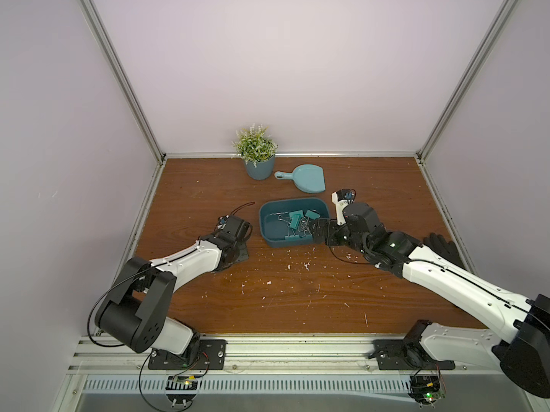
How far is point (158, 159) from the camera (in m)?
1.255
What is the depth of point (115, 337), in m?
0.443
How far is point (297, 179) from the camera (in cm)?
115.0
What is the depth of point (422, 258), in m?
0.523
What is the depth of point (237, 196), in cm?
109.1
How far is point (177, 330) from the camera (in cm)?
59.2
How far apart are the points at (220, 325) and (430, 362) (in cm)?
54.5
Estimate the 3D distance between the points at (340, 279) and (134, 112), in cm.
95.5
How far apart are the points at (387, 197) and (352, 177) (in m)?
0.160
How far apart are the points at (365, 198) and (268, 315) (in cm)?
56.4
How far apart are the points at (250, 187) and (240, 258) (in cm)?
37.1
